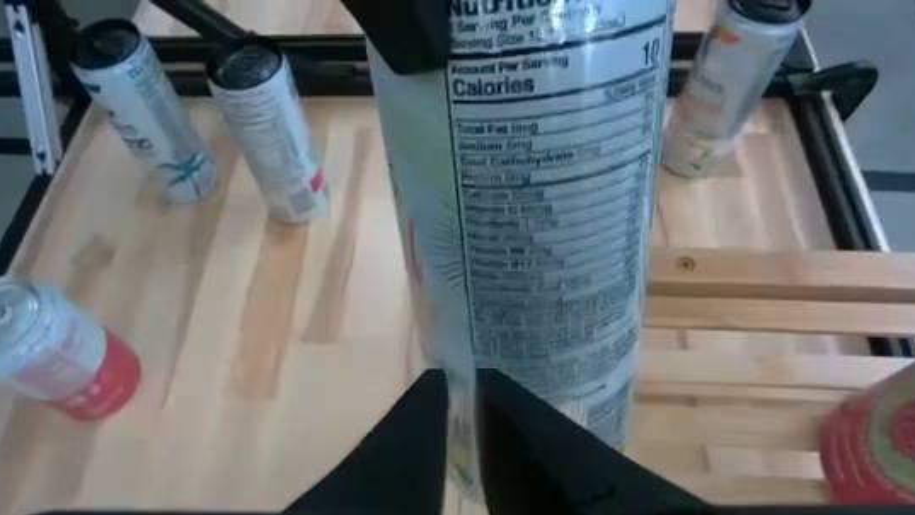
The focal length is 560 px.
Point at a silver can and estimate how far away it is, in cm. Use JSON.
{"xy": [752, 36], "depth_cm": 37.4}
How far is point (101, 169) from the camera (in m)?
0.552
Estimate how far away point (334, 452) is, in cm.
40.3
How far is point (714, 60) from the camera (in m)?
0.403
